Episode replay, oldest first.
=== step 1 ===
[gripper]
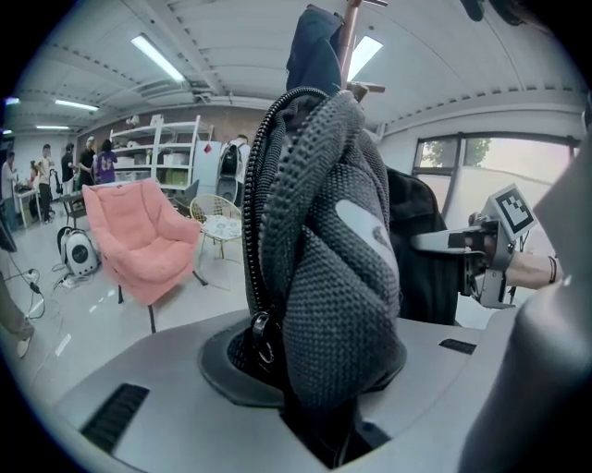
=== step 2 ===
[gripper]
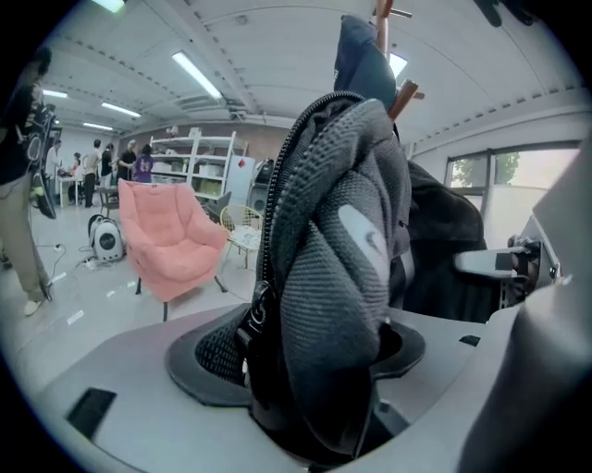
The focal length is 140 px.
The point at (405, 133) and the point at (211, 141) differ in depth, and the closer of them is the point at (405, 133).
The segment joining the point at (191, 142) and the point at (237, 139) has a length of 1.25 meters.
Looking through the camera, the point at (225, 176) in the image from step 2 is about 2.48 meters away.
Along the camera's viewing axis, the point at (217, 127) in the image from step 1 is 2.33 meters out.
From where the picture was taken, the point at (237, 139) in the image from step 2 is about 2.46 meters away.
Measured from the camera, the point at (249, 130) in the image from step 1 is 2.50 meters away.
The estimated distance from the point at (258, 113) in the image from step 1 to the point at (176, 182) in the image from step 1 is 2.28 meters.
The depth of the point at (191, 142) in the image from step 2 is 2.43 meters.
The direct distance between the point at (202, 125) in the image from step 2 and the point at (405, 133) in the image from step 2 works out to 4.84 meters.
